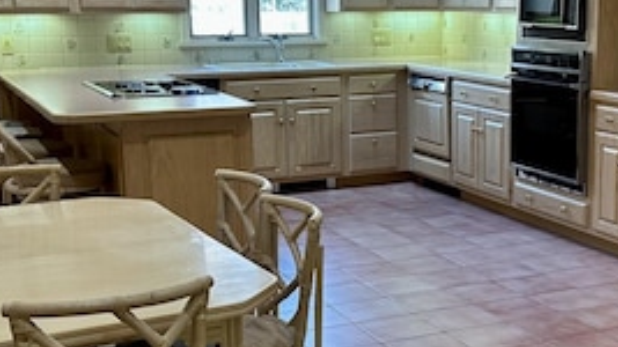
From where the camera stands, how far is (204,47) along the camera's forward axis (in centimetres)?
763

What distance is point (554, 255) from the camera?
5690mm

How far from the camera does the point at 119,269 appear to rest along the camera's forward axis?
282 centimetres

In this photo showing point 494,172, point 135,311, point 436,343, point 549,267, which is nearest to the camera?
point 135,311

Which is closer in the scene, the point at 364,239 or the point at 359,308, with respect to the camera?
the point at 359,308

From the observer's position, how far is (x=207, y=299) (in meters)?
2.34

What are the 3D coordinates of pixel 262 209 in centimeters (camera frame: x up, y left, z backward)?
(-12, 15, -336)

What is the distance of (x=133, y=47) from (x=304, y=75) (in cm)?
123

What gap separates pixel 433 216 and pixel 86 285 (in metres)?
4.27

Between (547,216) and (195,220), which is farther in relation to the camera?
(547,216)

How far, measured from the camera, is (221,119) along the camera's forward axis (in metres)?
5.00

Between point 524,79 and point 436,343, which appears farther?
point 524,79

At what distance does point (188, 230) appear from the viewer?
128 inches

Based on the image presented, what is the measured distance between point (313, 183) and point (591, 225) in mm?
2555

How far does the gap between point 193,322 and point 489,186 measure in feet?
14.8

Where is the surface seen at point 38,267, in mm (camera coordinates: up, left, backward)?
(-253, 720, -2873)

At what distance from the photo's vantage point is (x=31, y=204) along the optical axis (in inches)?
147

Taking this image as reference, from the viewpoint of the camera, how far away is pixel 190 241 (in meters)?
3.11

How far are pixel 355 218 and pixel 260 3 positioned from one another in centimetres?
204

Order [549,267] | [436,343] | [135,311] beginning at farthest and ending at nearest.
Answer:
[549,267] > [436,343] > [135,311]

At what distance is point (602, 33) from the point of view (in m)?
5.48

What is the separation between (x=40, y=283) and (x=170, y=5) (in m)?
4.85

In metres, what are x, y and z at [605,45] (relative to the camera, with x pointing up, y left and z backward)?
(0.70, -1.61, -5.49)
